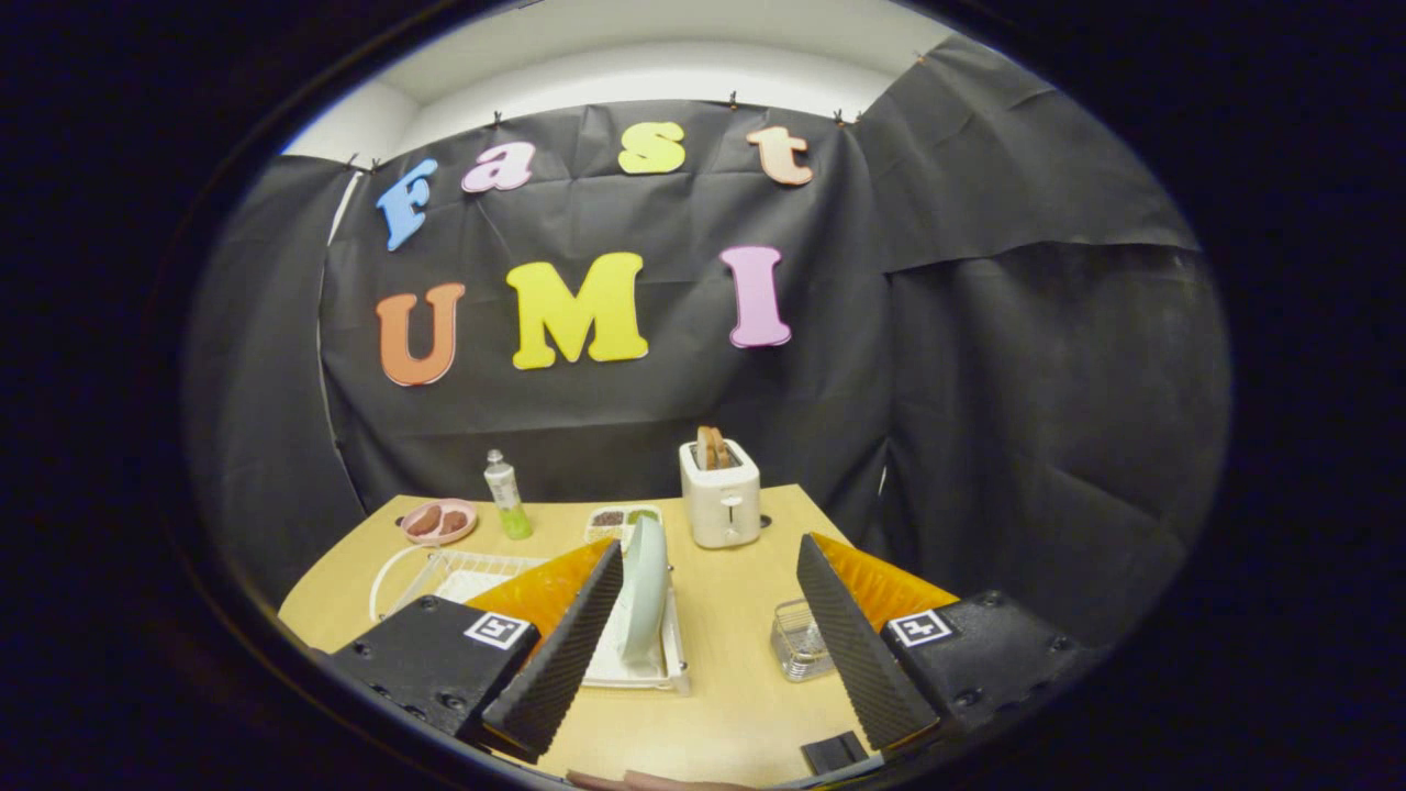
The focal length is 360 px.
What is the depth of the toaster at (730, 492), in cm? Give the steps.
Physical span ≈ 13.0 cm
Edges: (683, 497), (759, 489)
Apparent span = sqrt((759 - 683)^2 + (497 - 489)^2) = 76 px
Distance from the camera = focal length * physical span / apparent span = 360 * 13.0 / 76 = 61.6 cm
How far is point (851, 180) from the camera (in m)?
0.840
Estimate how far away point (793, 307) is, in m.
0.893
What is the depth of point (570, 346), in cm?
81.0
